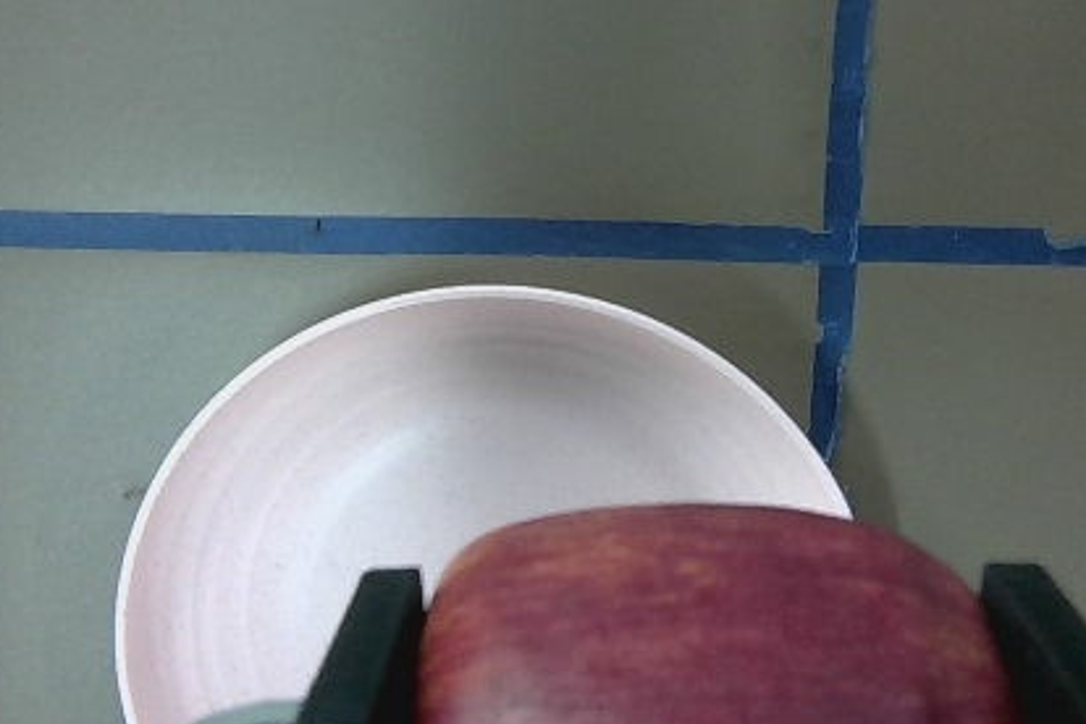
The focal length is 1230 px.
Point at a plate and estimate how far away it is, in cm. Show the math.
Pixel: (442, 415)
Edges: (120, 591), (727, 364)
Apparent size = √((727 − 120)² + (591 − 364)²) = 648 px
Physical size ≈ 16.4 cm
Depth = focal length × physical size ÷ apparent size = 1230 × 16.4 ÷ 648 = 31.1 cm
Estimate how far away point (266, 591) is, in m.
0.33
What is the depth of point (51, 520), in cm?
33.7
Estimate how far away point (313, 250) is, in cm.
32.2
